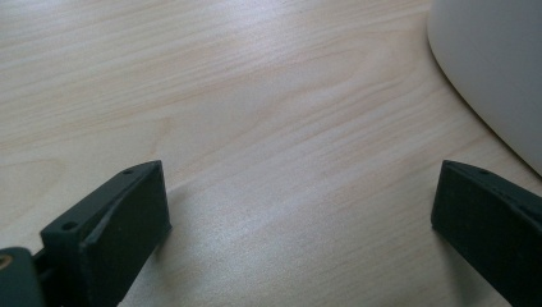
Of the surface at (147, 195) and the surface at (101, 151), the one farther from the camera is the surface at (101, 151).
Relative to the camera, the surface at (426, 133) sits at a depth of 12 cm.
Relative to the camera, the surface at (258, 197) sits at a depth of 11 cm.
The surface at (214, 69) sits 13 cm from the camera.
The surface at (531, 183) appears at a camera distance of 11 cm.
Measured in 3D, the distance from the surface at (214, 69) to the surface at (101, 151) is 6 cm.
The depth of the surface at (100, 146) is 11 cm.
